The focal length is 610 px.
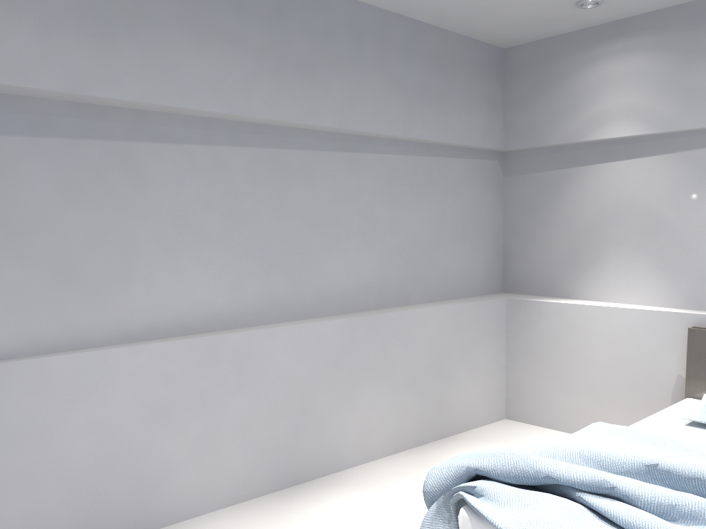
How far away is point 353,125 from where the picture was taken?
3.57 m

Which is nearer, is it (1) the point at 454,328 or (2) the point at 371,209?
(2) the point at 371,209

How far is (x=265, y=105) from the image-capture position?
10.3 ft

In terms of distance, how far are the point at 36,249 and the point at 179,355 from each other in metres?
0.80

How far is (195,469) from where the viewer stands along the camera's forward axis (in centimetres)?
303

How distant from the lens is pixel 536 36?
4.27 meters

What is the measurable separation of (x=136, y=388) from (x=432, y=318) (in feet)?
6.36

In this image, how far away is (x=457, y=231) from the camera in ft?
14.5

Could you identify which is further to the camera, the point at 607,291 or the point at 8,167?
the point at 607,291

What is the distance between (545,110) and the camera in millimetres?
4351

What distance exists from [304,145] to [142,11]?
3.69 feet

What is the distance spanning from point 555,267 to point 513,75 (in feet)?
4.77

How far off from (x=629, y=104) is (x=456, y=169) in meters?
1.19

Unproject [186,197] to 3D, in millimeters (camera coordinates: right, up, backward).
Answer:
(-829, 335, -3045)

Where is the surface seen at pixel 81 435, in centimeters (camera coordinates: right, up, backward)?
(-120, -76, -270)

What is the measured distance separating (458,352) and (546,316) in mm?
676

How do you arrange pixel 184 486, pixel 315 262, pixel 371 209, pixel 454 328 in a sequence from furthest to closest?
pixel 454 328, pixel 371 209, pixel 315 262, pixel 184 486

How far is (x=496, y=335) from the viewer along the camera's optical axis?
4.41m

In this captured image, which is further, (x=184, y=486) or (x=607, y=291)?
(x=607, y=291)

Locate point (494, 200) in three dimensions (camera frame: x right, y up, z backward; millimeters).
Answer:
(1089, 495, -4698)

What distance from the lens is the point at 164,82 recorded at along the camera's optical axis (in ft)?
9.11

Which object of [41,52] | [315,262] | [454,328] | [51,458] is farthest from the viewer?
[454,328]

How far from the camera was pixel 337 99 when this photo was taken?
3478 millimetres
